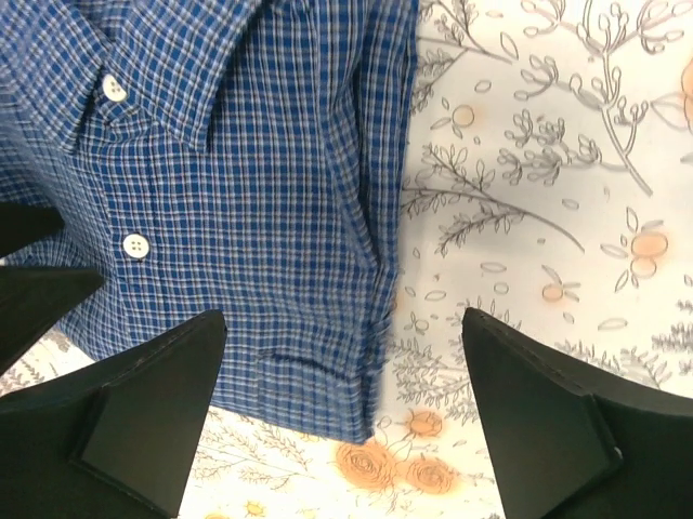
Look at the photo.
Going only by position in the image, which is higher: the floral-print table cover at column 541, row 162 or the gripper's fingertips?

the floral-print table cover at column 541, row 162

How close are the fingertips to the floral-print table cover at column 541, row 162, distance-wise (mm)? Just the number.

108

